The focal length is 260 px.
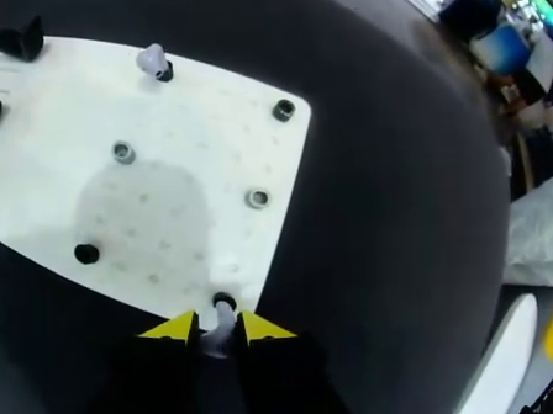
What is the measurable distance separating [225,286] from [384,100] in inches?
7.86

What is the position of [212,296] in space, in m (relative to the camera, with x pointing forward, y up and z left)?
(0.136, -0.050, 0.034)

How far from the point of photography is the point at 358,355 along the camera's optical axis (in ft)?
0.55

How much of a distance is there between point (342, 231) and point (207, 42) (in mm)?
166

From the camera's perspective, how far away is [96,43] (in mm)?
129

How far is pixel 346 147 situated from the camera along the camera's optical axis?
183mm

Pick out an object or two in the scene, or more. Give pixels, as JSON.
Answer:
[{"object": "earbud", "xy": [217, 323]}]

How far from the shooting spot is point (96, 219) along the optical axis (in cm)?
12.0

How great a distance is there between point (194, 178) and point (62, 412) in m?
0.20

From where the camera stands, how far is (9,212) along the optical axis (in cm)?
9.9

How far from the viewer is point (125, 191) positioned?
128 millimetres

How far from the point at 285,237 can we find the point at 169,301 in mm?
78

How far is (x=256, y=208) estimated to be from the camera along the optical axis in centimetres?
15.0

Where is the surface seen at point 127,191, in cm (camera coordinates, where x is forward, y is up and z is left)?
(12.8, 0.9, 8.1)

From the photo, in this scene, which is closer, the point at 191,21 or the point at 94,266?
the point at 94,266

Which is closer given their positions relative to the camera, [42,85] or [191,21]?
[42,85]

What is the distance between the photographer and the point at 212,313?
5.30 inches
